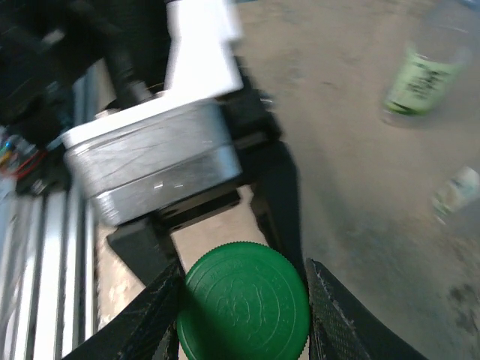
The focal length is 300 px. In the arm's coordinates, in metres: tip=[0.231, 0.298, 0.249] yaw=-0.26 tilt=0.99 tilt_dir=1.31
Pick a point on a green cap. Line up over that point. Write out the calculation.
Green cap: pixel (244, 304)
Where the gripper would land: (244, 278)
Gap right in the picture ≈ 0.000 m
Gap up in the picture ≈ -0.009 m
Picture right, in the arm's axes = (cos(yaw), sin(yaw)) = (cos(-0.26), sin(-0.26)) = (0.966, -0.257)
Picture up, in the arm's axes = (-sin(yaw), cos(yaw)) = (0.257, 0.966)
Move = gap right * picture right + gap up * picture up = 0.000 * (0.966, -0.257) + (-0.009) * (0.257, 0.966) = (-0.002, -0.009) m
Target = tip + move = (0.231, 0.298) + (-0.002, -0.009) = (0.229, 0.289) m
Distance to move = sqrt((-0.002)^2 + (-0.009)^2) = 0.009 m
Lined up before the move (within 0.02 m)? 0.009 < 0.02, so yes
